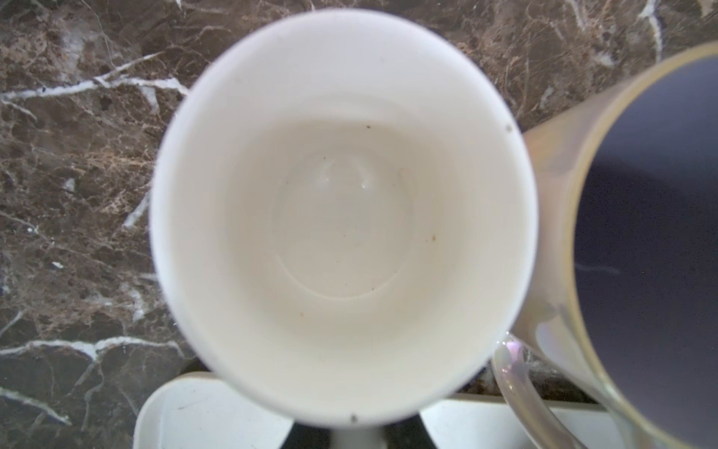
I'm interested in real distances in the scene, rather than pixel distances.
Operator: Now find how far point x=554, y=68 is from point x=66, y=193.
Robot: 0.337 m
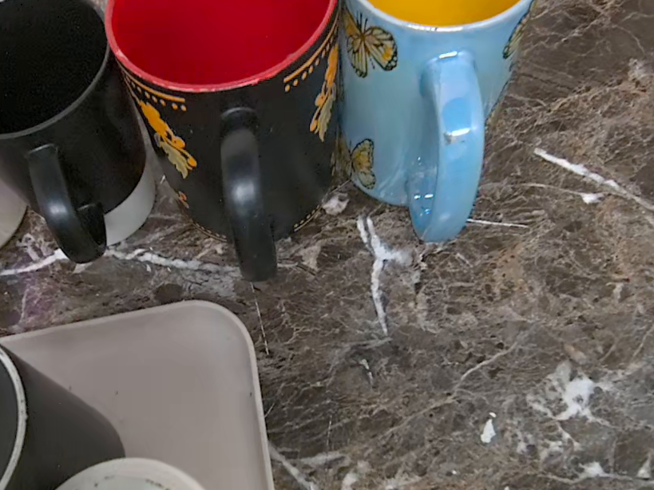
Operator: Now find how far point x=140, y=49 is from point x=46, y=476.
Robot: 0.189 m
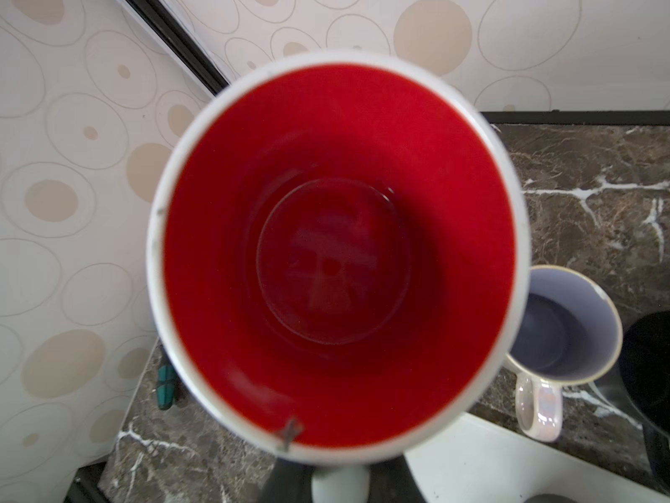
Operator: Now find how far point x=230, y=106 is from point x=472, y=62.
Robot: 0.440 m
